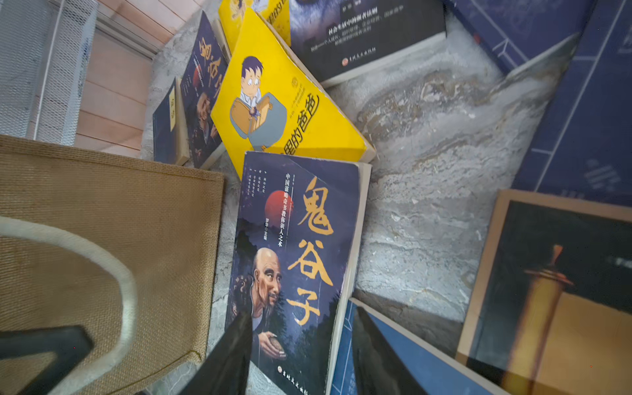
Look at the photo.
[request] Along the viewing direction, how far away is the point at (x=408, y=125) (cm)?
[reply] Roughly 19.2 cm.
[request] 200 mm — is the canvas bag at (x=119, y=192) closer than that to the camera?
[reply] No.
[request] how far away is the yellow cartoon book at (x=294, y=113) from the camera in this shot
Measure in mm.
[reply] Roughly 234 mm.
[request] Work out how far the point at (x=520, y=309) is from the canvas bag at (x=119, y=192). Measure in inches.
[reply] Roughly 13.4 in.
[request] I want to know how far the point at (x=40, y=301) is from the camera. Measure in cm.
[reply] Roughly 19.7 cm.
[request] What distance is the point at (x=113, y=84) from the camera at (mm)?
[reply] Roughly 573 mm.
